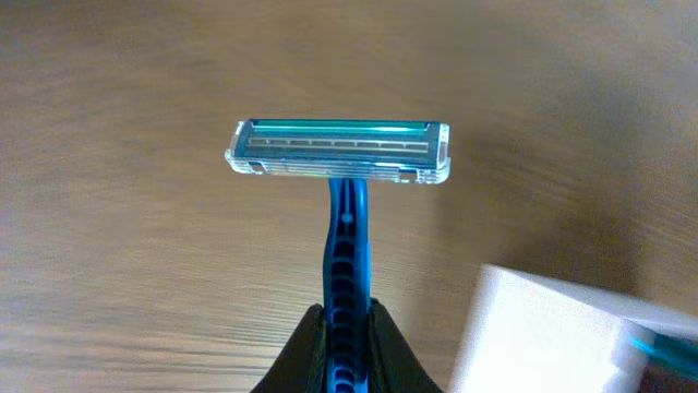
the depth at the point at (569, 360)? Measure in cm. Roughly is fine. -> 19 cm
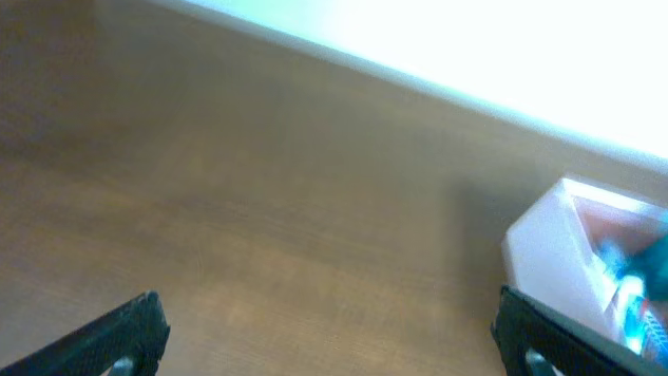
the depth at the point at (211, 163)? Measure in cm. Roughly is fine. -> 37 cm
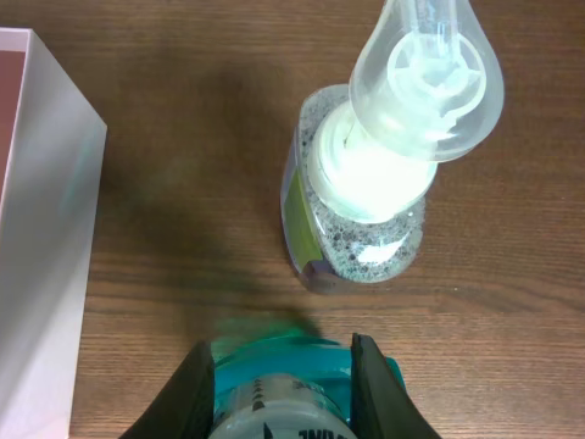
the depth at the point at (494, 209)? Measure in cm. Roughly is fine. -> 27 cm
